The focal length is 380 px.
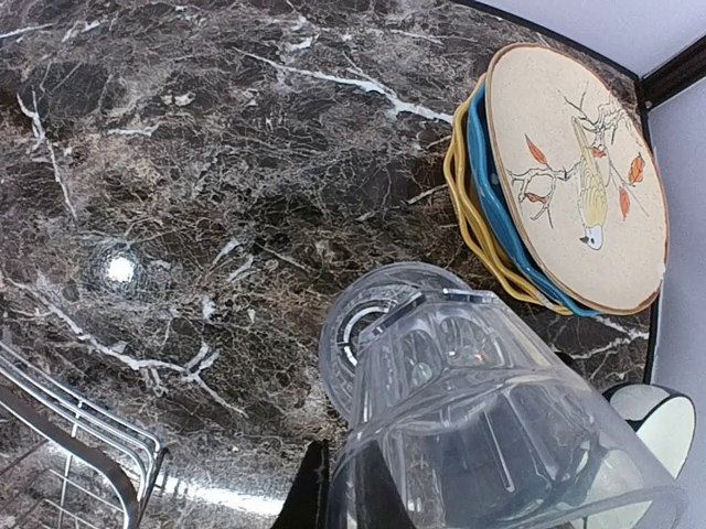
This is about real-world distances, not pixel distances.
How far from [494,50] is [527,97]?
0.402ft

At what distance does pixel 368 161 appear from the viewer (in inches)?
10.56

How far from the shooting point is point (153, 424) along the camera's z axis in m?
0.230

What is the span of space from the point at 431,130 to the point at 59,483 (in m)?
0.419

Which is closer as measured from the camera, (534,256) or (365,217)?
(534,256)

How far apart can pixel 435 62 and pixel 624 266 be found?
8.78 inches

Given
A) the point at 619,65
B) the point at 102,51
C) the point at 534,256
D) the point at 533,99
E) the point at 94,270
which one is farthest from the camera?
the point at 619,65

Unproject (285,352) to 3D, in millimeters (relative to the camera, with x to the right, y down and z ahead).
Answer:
(-38, 58, 246)

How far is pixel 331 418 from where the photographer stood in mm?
244

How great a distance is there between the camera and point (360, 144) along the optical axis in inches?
10.60

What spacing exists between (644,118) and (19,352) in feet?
2.256

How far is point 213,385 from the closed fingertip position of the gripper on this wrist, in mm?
172

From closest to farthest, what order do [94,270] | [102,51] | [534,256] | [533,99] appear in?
1. [534,256]
2. [533,99]
3. [94,270]
4. [102,51]

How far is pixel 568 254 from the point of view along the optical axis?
20.1cm

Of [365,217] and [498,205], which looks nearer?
[498,205]

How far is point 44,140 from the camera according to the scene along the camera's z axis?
0.245 meters

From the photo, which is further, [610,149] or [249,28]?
[249,28]

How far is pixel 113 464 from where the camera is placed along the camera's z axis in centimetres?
13.1

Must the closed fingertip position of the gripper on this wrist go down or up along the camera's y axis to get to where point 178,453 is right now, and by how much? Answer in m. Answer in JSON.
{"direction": "down", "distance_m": 0.082}

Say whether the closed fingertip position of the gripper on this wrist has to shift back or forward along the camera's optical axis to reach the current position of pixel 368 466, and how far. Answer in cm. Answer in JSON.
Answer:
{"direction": "back", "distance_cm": 1.7}

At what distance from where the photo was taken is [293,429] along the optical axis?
24.0cm

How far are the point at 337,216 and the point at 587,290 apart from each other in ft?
0.558

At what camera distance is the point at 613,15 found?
0.274m

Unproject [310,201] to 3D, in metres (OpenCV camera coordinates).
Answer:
(-0.022, -0.045, 0.260)

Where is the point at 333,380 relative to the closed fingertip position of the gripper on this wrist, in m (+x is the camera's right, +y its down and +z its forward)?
(-0.006, 0.024, 0.148)

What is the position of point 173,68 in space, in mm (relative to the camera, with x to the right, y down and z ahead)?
(-140, -163, 263)

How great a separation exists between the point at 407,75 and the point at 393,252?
0.150m
